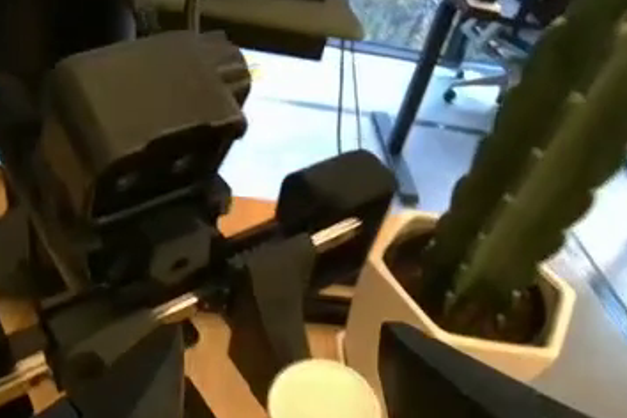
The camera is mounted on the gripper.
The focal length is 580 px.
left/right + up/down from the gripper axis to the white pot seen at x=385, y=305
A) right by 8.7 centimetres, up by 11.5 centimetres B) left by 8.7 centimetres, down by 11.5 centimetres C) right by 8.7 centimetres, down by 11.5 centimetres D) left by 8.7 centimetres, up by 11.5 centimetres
C)
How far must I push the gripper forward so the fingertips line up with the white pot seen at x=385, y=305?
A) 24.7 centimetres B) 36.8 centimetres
A)
